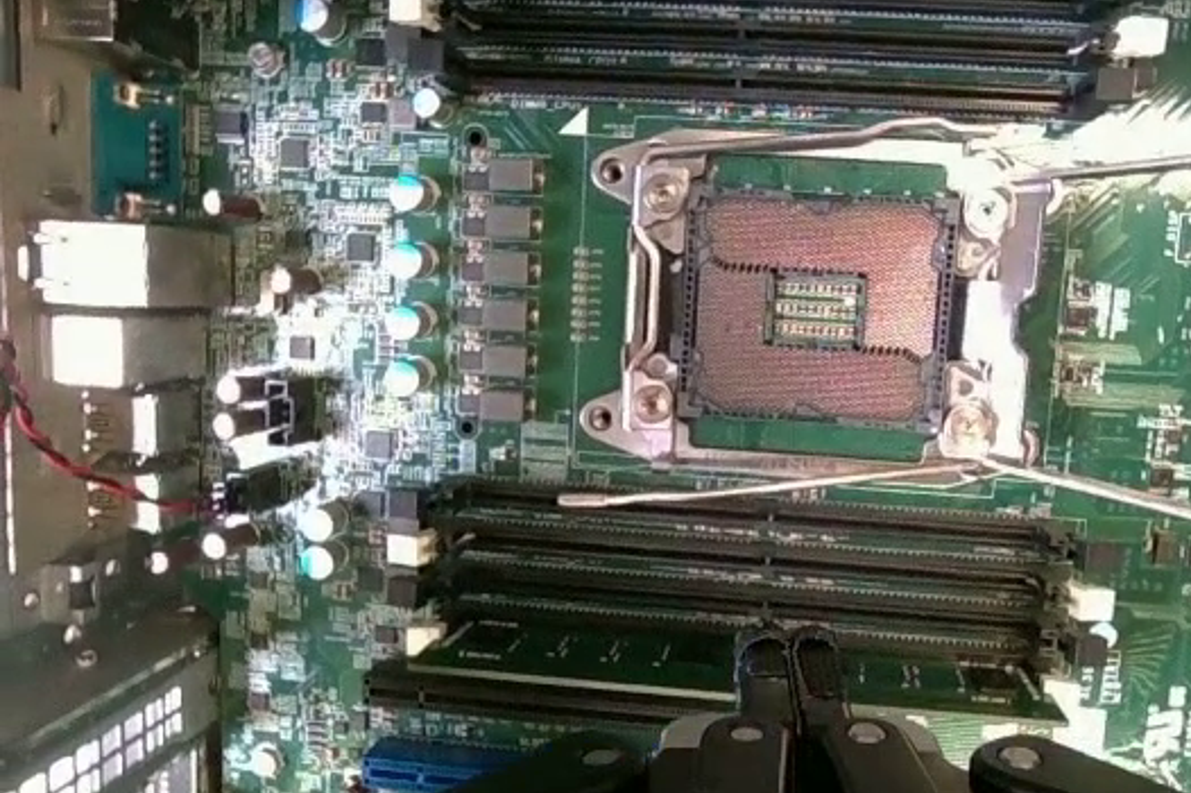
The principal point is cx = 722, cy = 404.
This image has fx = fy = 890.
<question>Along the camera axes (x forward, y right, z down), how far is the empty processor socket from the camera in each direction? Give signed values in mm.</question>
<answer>198, 18, -22</answer>
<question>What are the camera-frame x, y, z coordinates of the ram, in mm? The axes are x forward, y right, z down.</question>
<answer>195, -31, 53</answer>
